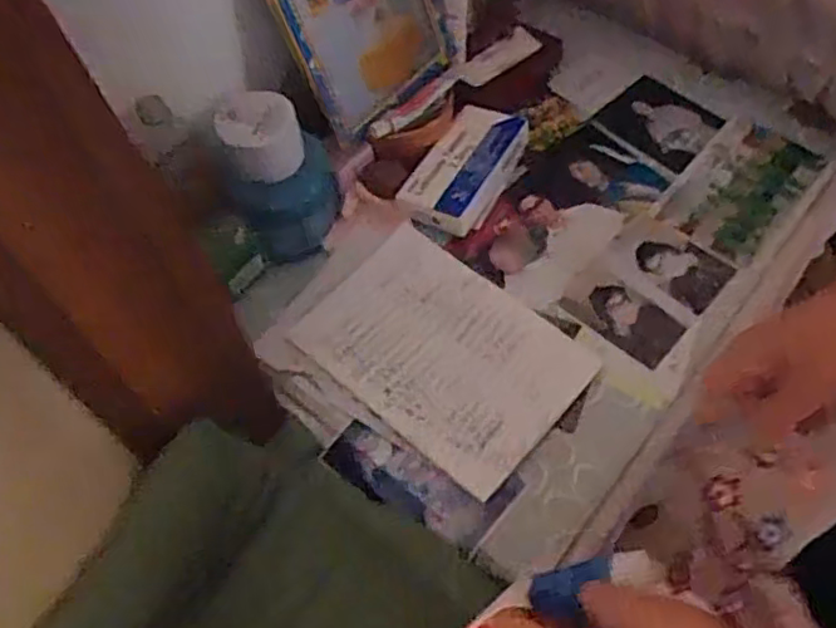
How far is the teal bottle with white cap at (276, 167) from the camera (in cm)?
55.9
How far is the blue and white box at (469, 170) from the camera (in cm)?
61.4
